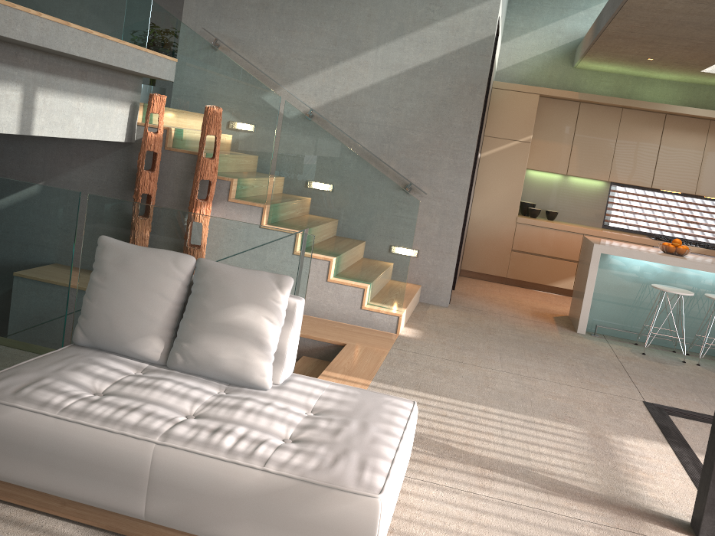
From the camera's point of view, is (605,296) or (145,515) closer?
(145,515)

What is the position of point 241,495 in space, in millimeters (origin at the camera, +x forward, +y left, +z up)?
(2285, 381, -742)

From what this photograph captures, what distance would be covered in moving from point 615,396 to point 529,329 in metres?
1.67

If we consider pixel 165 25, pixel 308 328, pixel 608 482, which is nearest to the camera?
pixel 608 482

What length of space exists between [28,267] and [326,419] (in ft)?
7.29

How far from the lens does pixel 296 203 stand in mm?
5751

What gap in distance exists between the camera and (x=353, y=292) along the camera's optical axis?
5668 mm

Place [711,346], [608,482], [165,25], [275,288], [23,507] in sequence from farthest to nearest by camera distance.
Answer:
[711,346] → [165,25] → [608,482] → [275,288] → [23,507]

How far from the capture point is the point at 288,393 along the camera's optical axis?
9.66ft

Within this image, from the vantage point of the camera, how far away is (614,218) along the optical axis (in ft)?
30.1

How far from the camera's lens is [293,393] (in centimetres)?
295

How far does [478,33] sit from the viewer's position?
650 cm

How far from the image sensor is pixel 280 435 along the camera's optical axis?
2553 millimetres

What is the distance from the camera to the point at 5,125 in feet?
14.2

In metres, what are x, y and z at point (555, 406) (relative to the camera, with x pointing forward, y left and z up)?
(4.50, -1.30, -0.90)

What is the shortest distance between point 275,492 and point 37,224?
245 centimetres

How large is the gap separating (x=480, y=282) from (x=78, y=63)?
18.3ft

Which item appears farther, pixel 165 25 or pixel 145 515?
pixel 165 25

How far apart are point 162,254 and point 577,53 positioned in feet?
23.4

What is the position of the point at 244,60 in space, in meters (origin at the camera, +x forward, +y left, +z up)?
(7.02, 1.19, 2.19)

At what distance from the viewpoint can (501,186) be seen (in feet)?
28.4

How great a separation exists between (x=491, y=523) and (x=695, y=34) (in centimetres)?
508
